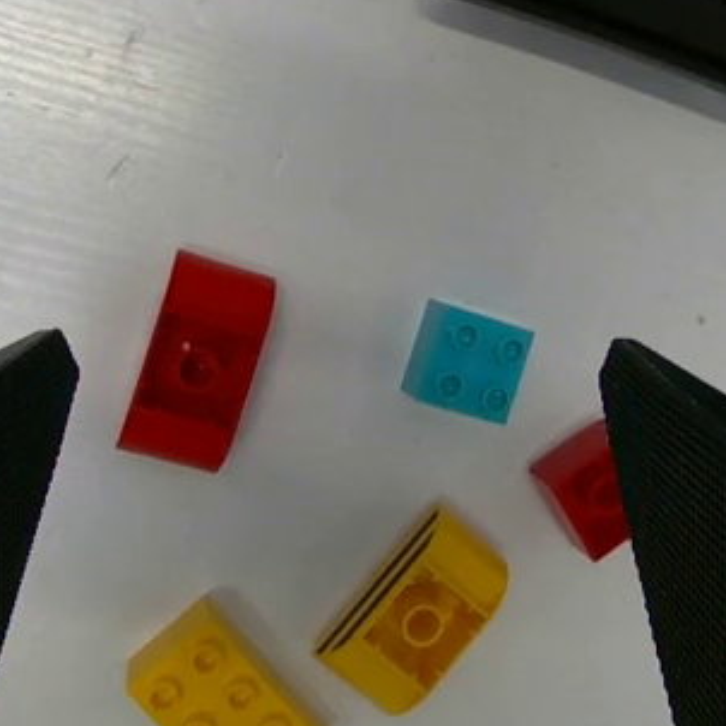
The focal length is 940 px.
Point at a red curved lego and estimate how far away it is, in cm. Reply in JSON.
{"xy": [573, 474], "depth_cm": 30.2}
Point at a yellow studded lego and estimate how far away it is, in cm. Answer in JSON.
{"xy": [198, 679], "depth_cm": 27.6}
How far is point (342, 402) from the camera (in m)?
0.302
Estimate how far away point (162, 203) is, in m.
0.288
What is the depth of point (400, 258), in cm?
30.5
